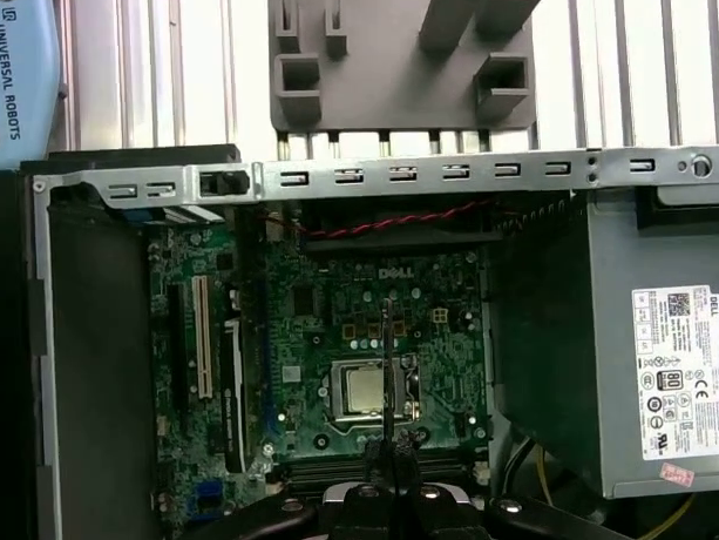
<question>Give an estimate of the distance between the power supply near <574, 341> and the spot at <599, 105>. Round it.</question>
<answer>0.24 meters</answer>
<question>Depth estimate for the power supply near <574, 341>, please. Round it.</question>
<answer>0.23 meters</answer>
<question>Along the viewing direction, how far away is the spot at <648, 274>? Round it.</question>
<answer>0.21 meters</answer>
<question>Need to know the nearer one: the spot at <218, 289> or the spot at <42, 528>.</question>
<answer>The spot at <42, 528></answer>
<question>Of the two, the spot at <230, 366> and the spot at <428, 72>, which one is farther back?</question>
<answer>The spot at <428, 72></answer>
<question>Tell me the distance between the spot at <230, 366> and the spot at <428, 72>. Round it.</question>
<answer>0.26 meters</answer>
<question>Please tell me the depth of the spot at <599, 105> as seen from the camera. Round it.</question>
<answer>0.37 meters</answer>
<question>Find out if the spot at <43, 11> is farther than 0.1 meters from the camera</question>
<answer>Yes</answer>
